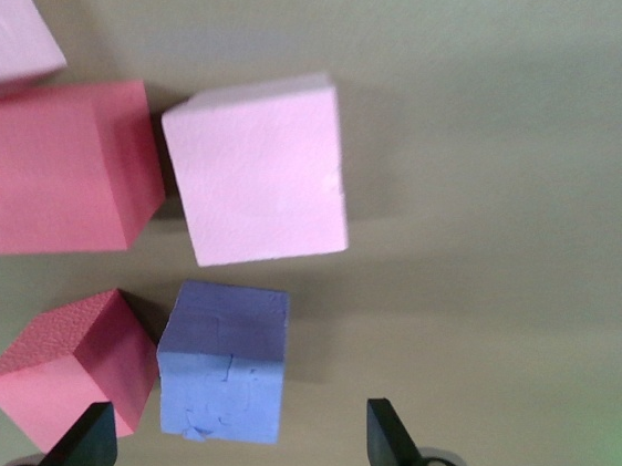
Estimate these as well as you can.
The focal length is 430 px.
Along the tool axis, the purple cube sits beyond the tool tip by 3.7cm.
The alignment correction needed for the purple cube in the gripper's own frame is 1.1cm to the left and 0.3cm up.
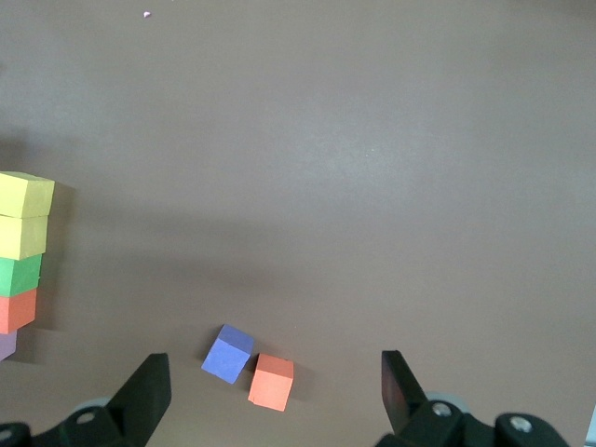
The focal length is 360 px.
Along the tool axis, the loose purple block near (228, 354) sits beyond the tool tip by 38.7cm.
